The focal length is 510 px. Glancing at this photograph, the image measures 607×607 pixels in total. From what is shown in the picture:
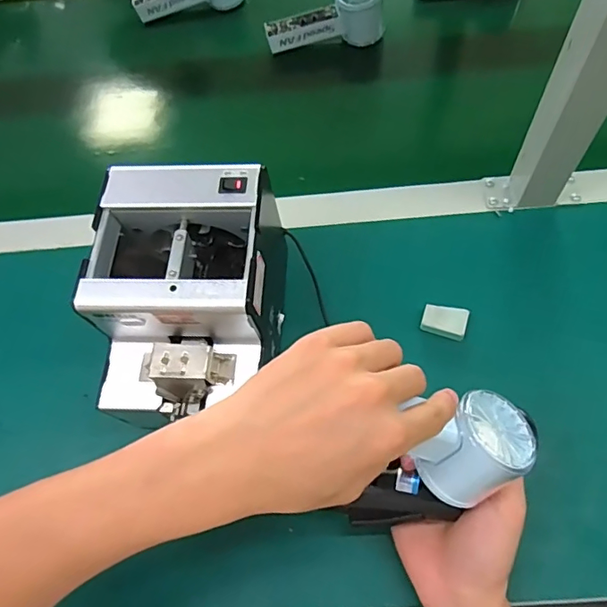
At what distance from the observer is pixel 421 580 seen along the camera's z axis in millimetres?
367

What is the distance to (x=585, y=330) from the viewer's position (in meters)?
0.469

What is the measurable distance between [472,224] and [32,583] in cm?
46.2

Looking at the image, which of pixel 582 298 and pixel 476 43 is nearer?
pixel 582 298

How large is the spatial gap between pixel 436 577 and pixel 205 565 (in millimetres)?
181

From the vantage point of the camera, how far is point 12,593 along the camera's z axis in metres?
0.263

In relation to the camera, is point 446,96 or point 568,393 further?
point 446,96

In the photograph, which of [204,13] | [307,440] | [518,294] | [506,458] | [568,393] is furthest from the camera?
[204,13]

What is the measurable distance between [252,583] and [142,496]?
0.653ft

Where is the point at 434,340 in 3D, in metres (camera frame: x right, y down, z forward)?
(0.123, 0.034, 0.474)

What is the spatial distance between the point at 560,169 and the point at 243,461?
0.400 meters

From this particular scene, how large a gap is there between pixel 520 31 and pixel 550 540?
0.690 meters

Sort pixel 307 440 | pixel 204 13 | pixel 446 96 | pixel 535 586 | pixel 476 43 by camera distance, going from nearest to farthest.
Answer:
pixel 307 440 < pixel 535 586 < pixel 204 13 < pixel 476 43 < pixel 446 96

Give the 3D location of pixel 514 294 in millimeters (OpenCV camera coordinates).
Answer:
(208, -9, 493)

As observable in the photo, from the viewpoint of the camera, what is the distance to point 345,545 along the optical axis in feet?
1.329

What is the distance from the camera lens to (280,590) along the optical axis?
1.312 ft

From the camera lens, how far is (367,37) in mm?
638

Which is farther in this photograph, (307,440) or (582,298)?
(582,298)

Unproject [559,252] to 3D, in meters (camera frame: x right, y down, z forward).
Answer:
(0.257, -0.051, 0.499)

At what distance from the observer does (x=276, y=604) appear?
1.303 feet

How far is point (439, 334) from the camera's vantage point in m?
0.468

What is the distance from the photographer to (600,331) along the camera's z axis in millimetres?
467

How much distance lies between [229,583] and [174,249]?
0.262 metres
